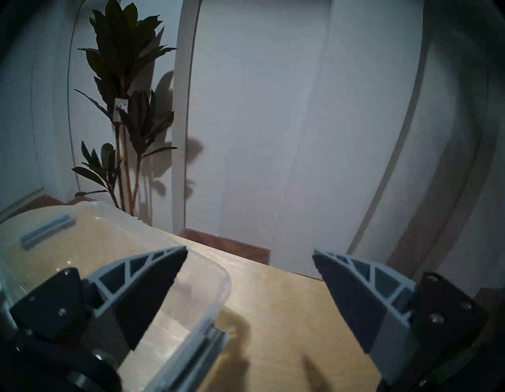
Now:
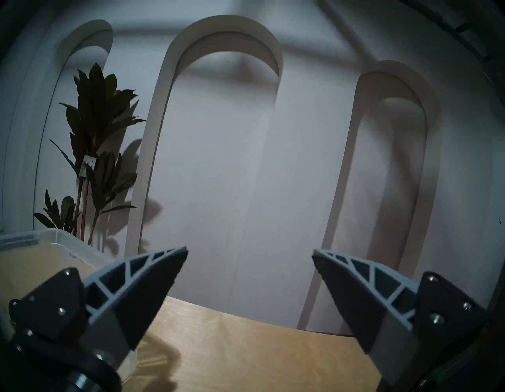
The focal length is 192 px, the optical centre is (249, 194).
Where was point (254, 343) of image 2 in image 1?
[322, 308]
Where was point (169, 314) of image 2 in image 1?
[231, 274]
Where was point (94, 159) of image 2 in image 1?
[126, 101]
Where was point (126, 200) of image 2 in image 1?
[166, 141]
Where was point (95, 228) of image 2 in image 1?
[140, 172]
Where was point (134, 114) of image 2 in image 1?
[161, 43]
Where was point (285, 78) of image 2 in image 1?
out of view
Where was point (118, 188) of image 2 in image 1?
[157, 129]
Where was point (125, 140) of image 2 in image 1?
[156, 74]
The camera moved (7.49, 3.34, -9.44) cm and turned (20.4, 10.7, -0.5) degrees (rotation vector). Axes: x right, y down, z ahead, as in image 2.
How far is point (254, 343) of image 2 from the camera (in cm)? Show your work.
In image 1: (322, 308)
Lens distortion: too large to triangulate
Estimated depth ≈ 38.2 cm
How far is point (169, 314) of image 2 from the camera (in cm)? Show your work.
In image 1: (231, 274)
Lens distortion: too large to triangulate
Estimated depth ≈ 41.0 cm
